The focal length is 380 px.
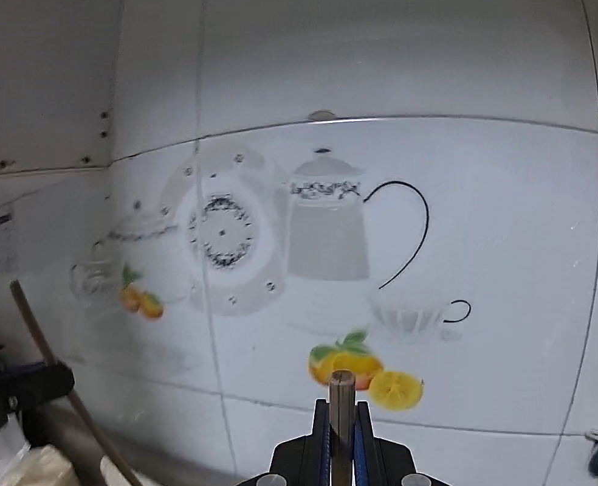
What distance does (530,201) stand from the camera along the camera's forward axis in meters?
0.228

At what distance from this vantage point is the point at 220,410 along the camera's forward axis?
0.356m

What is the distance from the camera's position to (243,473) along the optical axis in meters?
0.361

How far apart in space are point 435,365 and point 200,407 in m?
0.253

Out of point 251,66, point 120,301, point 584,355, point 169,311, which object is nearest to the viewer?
point 584,355

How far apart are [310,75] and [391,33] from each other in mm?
72

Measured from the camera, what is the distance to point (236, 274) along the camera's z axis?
32.5 cm

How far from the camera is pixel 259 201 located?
12.09 inches

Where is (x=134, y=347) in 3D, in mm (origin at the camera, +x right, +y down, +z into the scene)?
(-194, 112, 393)

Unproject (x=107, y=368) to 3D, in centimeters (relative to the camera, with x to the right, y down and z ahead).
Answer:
(-25.3, 15.0, 42.2)

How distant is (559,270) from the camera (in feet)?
0.733

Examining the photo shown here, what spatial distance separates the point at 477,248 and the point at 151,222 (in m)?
0.296

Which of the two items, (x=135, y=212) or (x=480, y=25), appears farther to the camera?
(x=135, y=212)

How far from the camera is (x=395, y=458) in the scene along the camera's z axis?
78mm

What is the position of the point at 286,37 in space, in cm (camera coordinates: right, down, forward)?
(-1.4, -17.5, 28.3)

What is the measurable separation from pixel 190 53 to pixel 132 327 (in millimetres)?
295

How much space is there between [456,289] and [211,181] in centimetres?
22.1

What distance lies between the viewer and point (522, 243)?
0.233 meters

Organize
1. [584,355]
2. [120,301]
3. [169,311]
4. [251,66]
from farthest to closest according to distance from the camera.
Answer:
[120,301]
[169,311]
[251,66]
[584,355]

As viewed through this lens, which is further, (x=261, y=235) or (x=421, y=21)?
(x=261, y=235)

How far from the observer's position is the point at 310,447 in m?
0.083

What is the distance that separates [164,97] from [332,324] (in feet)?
0.882

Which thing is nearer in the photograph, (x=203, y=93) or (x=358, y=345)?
(x=358, y=345)
